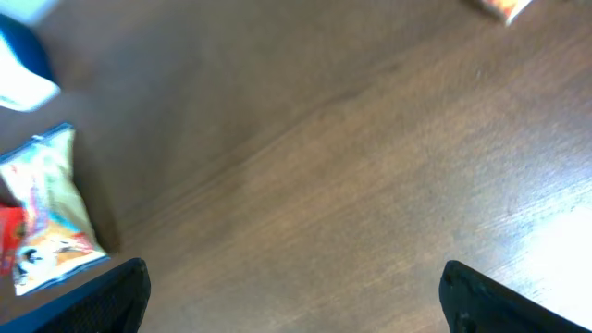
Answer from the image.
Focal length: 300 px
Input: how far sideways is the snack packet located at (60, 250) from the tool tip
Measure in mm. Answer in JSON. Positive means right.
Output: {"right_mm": -310}
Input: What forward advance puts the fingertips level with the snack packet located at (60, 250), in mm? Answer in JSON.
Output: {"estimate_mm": 237}
